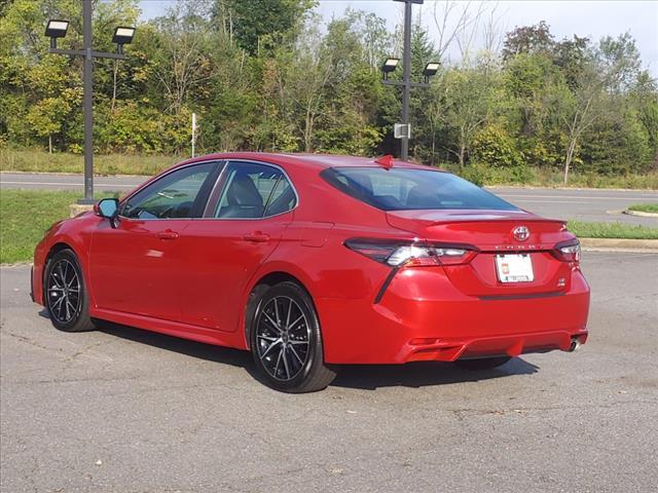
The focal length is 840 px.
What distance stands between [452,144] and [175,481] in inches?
2003

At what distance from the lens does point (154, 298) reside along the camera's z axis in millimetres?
6520

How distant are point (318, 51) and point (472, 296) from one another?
166 ft

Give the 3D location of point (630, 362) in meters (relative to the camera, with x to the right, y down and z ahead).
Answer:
(2.37, 0.91, 6.61)

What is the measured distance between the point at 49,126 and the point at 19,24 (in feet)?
24.1

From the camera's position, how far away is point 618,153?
5456cm

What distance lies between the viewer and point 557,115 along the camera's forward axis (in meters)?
55.1

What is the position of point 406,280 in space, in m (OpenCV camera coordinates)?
(0.45, 0.20, 4.91)

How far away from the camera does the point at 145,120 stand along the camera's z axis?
50.9m

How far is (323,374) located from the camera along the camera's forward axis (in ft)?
17.5

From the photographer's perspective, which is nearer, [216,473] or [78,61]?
[216,473]

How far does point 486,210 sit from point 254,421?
2067mm

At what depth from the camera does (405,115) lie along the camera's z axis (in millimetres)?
23062

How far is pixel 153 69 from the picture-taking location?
51.6 meters

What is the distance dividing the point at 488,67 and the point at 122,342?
47736 mm

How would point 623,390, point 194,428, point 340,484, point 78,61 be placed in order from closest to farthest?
1. point 340,484
2. point 194,428
3. point 623,390
4. point 78,61

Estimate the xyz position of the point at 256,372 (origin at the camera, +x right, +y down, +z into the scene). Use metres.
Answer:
(-0.52, 0.91, 6.09)

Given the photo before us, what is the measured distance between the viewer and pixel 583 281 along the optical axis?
5688 mm

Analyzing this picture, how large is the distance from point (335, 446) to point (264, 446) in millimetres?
376

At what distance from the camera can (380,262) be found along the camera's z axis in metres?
4.98

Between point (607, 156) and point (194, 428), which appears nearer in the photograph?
point (194, 428)

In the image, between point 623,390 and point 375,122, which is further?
point 375,122

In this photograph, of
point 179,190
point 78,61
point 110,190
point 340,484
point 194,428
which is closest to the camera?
point 340,484
